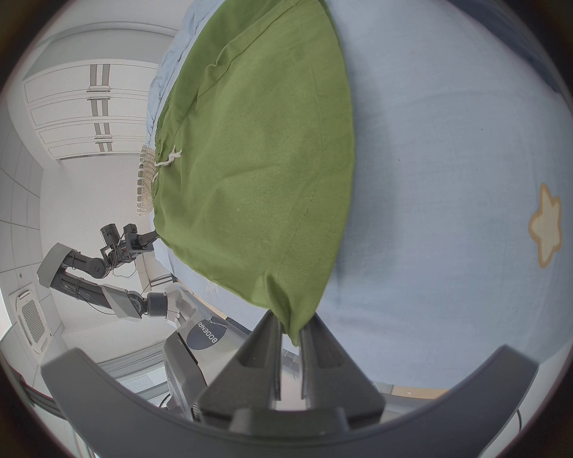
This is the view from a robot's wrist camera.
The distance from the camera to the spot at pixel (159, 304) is 36.7 centimetres.
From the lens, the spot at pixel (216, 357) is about 16.5 centimetres away.
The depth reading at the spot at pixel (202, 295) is 26.4 centimetres.
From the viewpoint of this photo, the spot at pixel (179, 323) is 35.3 centimetres away.
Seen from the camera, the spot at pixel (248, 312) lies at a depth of 17.4 centimetres.
